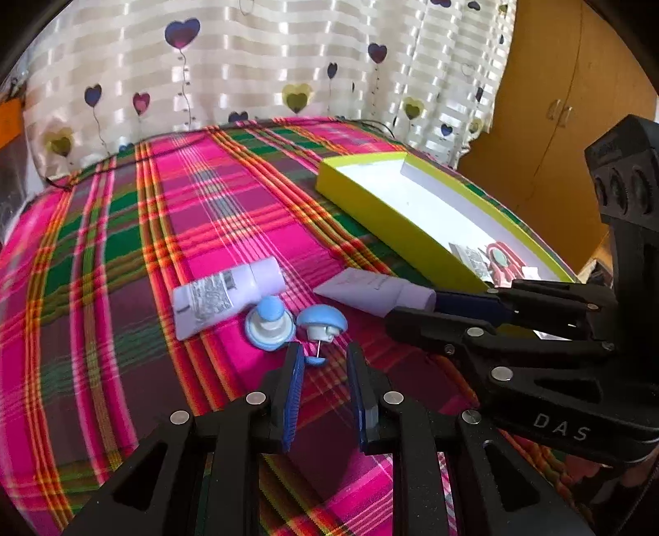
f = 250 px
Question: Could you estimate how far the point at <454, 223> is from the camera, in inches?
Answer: Maybe 10.1 inches.

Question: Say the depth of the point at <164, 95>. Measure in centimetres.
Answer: Estimated at 29.6 centimetres.

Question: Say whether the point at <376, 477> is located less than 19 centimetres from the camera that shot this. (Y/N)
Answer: Y

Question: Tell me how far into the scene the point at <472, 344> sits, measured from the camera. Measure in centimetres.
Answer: Approximately 8.3 centimetres.

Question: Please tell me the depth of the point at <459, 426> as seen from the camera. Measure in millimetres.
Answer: 62 millimetres.

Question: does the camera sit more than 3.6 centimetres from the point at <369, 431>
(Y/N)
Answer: Y

